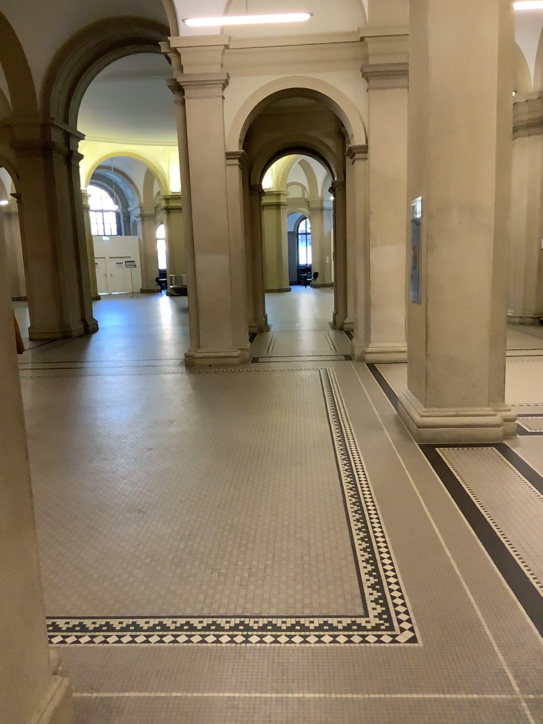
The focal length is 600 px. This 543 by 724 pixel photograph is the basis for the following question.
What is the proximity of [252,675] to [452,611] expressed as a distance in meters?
0.97

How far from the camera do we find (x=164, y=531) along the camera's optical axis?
360 centimetres

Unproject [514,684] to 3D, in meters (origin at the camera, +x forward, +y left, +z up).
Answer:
(2.25, -0.91, -1.23)

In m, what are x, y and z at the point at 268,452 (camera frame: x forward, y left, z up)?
(4.95, 0.01, -0.81)

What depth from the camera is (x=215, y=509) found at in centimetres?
391

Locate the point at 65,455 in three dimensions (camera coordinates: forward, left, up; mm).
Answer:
(4984, 1703, -840)

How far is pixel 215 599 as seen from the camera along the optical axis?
2867 millimetres

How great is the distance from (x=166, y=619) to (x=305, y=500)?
147 centimetres

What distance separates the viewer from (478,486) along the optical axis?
161 inches

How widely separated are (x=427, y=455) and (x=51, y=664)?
338 centimetres

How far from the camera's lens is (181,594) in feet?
9.59

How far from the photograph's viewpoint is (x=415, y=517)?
366cm

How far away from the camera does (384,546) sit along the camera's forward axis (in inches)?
131

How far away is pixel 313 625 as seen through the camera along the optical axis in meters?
2.64

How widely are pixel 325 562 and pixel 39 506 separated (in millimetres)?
2000

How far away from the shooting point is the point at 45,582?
9.96 ft

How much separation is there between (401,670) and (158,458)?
2.94 metres
